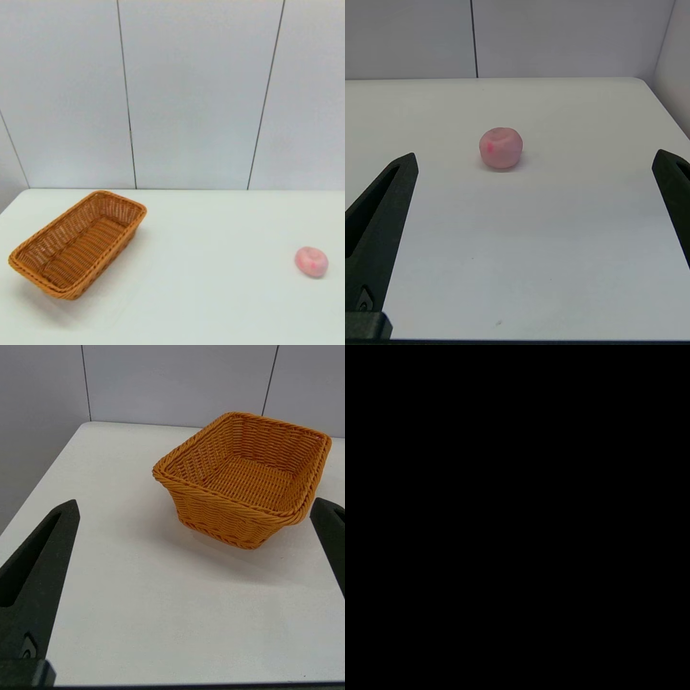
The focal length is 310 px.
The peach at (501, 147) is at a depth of 402 mm.
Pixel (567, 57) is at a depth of 666 mm.
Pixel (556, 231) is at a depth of 349 mm.
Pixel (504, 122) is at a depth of 542 mm.
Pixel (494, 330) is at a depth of 263 mm.
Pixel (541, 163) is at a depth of 446 mm.
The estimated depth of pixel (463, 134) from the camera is 509 mm.
